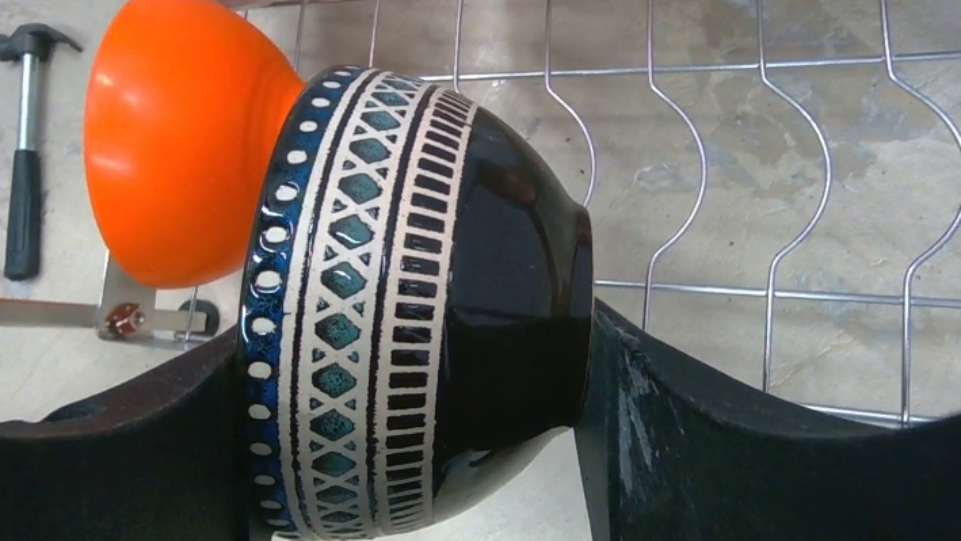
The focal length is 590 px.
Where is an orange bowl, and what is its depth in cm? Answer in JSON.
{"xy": [171, 148], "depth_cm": 17.5}
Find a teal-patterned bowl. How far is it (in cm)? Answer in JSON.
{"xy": [395, 297], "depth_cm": 9.5}
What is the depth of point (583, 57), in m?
0.28
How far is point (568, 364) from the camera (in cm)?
11.3
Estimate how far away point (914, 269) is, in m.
0.22
